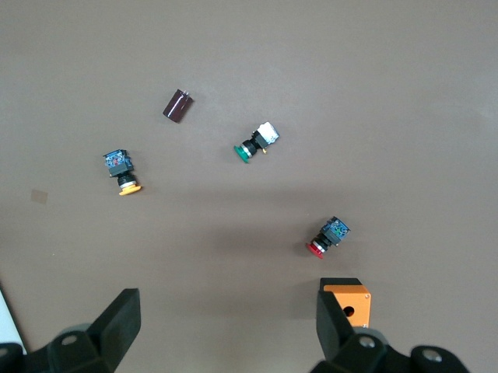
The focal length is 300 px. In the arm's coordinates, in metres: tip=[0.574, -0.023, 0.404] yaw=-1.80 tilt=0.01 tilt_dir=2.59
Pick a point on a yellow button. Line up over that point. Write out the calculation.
Yellow button: at (121, 172)
Going straight down, the gripper lands at: (243, 193)
Offset right in the image ≈ -0.214 m
Offset up in the image ≈ 0.045 m
Image right, in the arm's axes = (cos(yaw), sin(yaw)) = (cos(-1.80), sin(-1.80)) = (-0.227, -0.974)
Image up, in the arm's axes = (-sin(yaw), cos(yaw)) = (0.974, -0.227)
Move = offset right × image right + offset up × image up = -0.214 × (-0.227, -0.974) + 0.045 × (0.974, -0.227) = (0.092, 0.198) m
New position = tip + move = (0.574, -0.023) + (0.092, 0.198) = (0.666, 0.175) m
Length of the move = √(0.092² + 0.198²) = 0.218 m
Lined up to begin with (within 0.02 m)? 0.218 ≥ 0.02, so no
